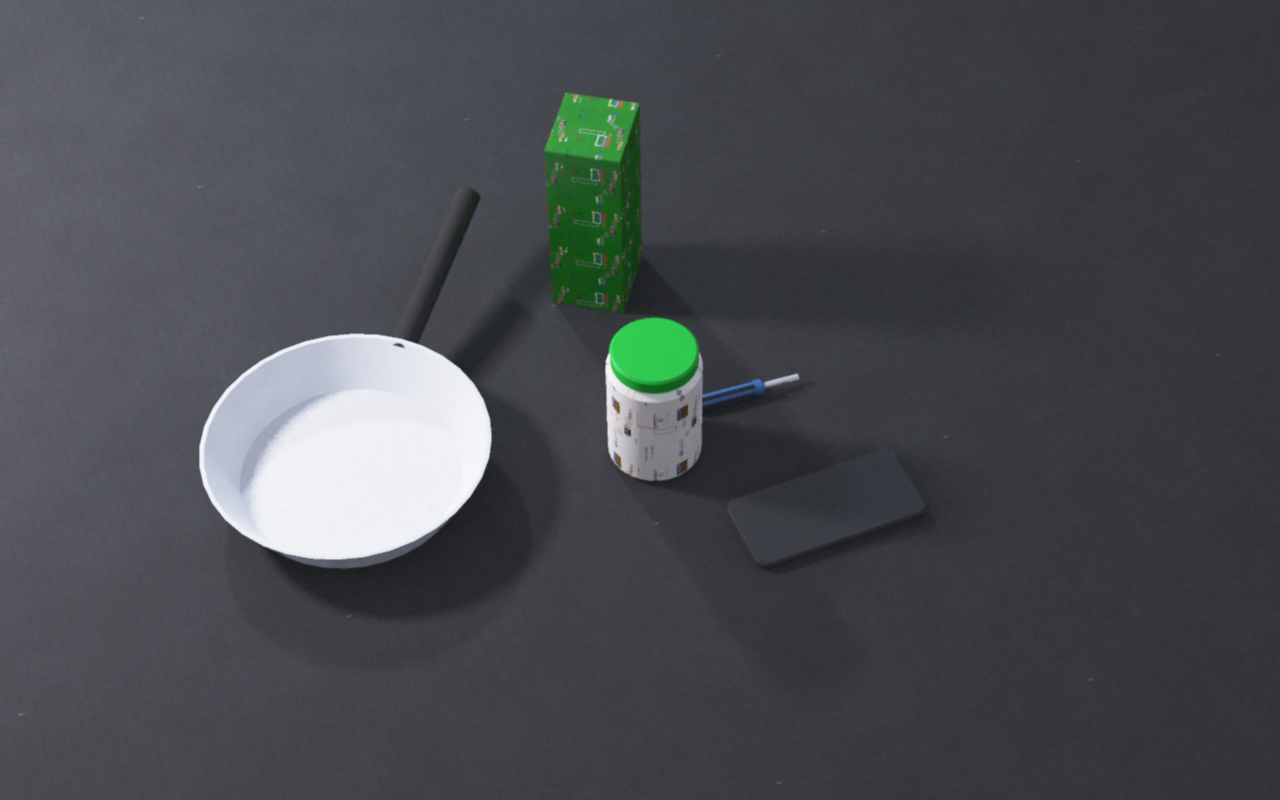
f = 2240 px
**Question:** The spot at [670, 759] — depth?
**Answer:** 1.70 m.

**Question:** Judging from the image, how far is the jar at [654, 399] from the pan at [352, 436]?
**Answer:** 0.28 m.

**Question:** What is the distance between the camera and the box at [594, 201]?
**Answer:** 1.91 m.

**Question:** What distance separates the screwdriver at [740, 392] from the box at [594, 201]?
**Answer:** 0.21 m.

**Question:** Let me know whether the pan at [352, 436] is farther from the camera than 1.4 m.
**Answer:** Yes.

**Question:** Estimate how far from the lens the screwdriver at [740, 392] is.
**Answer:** 1.93 m.

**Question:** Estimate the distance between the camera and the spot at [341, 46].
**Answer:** 2.24 m.

